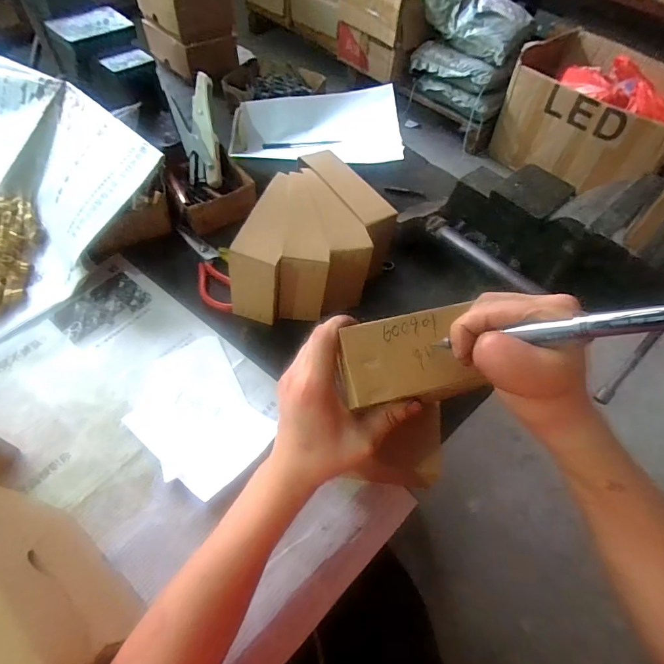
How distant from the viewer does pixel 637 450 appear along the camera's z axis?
3.957ft

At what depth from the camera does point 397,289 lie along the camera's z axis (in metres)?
0.617

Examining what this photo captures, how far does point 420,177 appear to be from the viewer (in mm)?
750

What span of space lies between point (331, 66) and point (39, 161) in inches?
77.06

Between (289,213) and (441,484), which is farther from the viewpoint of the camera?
(441,484)

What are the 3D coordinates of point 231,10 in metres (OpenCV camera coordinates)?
(-0.195, -0.626, 0.843)

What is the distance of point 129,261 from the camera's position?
625mm

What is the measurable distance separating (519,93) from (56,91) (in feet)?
5.297

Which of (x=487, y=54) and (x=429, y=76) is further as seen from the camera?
(x=429, y=76)

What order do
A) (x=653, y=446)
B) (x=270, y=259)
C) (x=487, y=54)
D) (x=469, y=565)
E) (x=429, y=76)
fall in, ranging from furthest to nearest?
(x=429, y=76), (x=487, y=54), (x=653, y=446), (x=469, y=565), (x=270, y=259)

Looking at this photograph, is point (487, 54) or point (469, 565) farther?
point (487, 54)

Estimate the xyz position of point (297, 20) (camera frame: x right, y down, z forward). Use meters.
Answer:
(-0.174, -1.592, 2.200)

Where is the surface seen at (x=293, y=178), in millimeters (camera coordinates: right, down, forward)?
(-48, -193, 531)

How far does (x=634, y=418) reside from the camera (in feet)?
4.137

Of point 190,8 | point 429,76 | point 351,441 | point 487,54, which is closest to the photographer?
point 351,441

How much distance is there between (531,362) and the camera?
221 mm

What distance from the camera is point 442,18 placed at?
5.571 ft

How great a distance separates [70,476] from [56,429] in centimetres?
6.2

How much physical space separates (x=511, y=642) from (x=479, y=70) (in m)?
1.989

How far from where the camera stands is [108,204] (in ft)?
1.820

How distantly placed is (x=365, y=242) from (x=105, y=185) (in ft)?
1.171

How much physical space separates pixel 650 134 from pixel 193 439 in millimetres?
1672

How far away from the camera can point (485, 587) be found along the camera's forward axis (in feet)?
3.119
